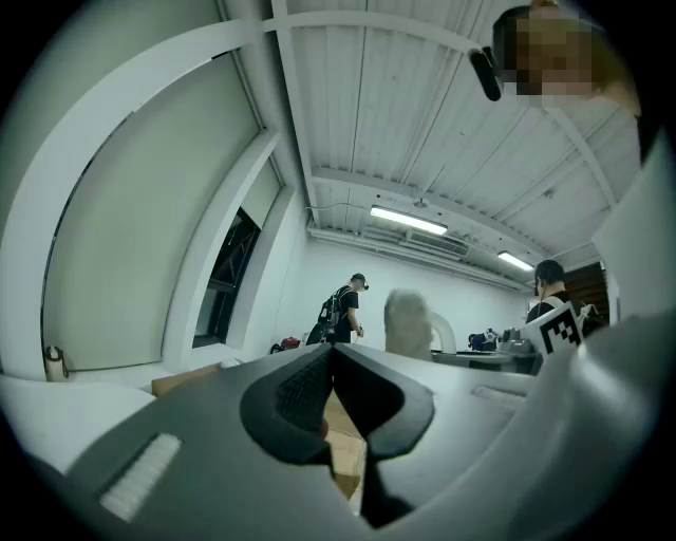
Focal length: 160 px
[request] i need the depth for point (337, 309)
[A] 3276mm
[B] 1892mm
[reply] B
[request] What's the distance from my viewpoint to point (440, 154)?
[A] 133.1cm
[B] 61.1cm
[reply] A
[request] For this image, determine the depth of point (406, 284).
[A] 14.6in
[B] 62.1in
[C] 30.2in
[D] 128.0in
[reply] D
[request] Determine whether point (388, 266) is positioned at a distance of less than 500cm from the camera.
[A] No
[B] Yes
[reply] B
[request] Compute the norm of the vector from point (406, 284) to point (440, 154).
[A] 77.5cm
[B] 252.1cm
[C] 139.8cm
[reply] B
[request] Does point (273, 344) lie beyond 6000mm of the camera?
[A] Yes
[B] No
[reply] B
